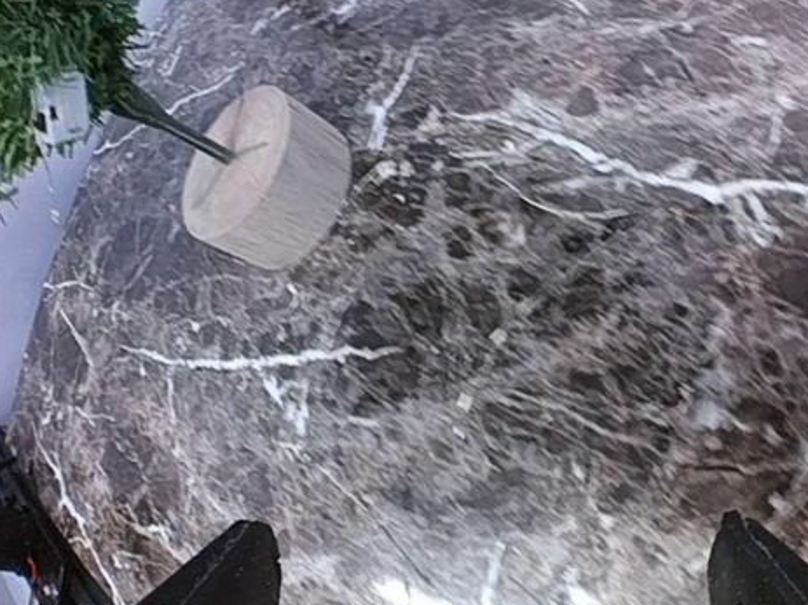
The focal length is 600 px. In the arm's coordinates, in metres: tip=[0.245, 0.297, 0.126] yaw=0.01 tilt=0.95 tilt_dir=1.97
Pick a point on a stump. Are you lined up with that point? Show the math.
Stump: at (266, 206)
Going straight down, the gripper lands at: (652, 524)
Gap right in the picture: about -0.163 m
Gap up in the picture: about 0.144 m
Picture right, in the arm's axes = (cos(yaw), sin(yaw)) = (cos(0.01), sin(0.01)) = (1.000, 0.010)
Picture up, in the arm's axes = (-sin(yaw), cos(yaw)) = (-0.010, 1.000)
Move = gap right * picture right + gap up * picture up = -0.163 * (1.000, 0.010) + 0.144 * (-0.010, 1.000) = (-0.164, 0.142) m
New position = tip + move = (0.245, 0.297) + (-0.164, 0.142) = (0.081, 0.439) m
Distance to move = sqrt((-0.164)^2 + 0.142^2) = 0.217 m
Lined up (within 0.02 m)? 0.217 >= 0.02, so no
